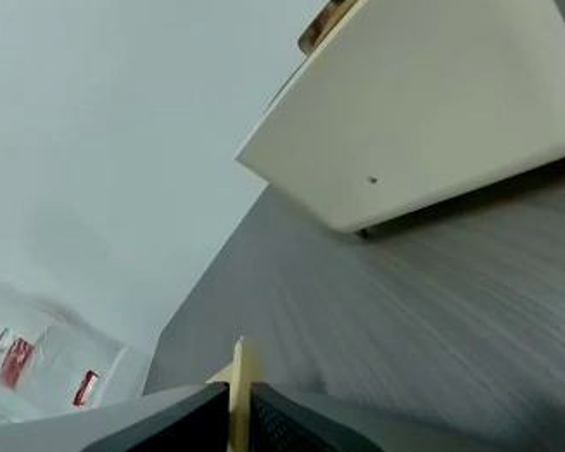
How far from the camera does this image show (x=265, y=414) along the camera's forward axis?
82 mm

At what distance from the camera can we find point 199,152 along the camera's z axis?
65.1 centimetres

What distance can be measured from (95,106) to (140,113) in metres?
0.12

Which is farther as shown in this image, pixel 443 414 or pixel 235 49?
pixel 235 49

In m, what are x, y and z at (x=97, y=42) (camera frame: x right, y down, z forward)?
(-0.440, -0.485, 0.507)

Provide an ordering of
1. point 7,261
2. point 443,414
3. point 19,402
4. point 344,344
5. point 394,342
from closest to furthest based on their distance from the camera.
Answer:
point 443,414, point 394,342, point 344,344, point 19,402, point 7,261

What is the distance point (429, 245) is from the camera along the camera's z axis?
15.6cm

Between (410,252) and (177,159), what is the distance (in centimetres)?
61.8

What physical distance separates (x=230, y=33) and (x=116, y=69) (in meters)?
0.30

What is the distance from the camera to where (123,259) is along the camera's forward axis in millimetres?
655

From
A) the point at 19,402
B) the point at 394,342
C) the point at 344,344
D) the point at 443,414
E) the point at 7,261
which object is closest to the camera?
the point at 443,414

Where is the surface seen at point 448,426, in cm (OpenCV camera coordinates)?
(7.3, 8.0, 8.3)

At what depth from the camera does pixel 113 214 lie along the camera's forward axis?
620 millimetres

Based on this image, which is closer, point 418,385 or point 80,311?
point 418,385

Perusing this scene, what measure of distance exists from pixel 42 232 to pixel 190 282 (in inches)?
18.29

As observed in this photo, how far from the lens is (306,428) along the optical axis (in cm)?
6.4

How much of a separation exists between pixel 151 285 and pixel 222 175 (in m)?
0.38

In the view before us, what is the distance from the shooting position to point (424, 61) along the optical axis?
0.10 metres

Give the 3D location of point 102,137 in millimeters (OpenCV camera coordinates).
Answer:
(-445, -241, 569)

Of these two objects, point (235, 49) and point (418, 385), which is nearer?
point (418, 385)

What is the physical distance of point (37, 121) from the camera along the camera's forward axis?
50.1 centimetres

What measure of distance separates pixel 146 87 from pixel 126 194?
27.8cm

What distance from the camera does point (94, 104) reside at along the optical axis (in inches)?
21.40
